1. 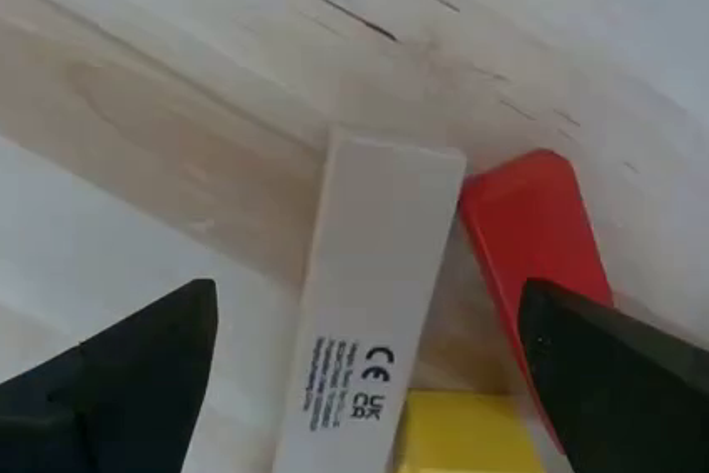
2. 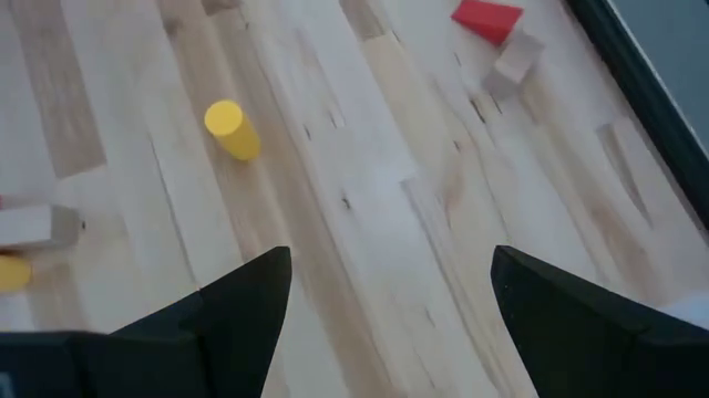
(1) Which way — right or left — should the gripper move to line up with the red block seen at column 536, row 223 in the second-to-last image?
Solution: right
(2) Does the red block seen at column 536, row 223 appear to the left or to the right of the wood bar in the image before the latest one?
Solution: right
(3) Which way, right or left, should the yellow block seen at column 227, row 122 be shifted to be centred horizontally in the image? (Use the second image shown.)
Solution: right
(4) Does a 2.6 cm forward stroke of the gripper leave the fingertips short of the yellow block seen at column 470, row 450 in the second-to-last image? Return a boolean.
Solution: False
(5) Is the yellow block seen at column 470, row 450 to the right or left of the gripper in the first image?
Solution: right
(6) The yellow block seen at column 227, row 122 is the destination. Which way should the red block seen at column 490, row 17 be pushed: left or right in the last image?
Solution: left
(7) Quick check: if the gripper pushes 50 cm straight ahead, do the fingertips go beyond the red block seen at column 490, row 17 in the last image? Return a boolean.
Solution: True
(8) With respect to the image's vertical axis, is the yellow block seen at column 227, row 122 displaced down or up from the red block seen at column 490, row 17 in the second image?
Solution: down
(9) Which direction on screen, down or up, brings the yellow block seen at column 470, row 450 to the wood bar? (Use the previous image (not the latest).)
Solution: up
